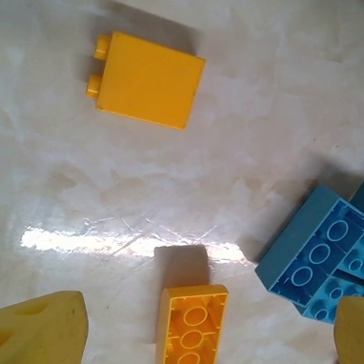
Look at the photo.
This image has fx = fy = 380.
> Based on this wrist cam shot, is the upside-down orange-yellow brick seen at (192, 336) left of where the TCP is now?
yes
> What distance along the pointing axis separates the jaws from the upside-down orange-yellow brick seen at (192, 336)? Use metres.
approximately 0.076 m
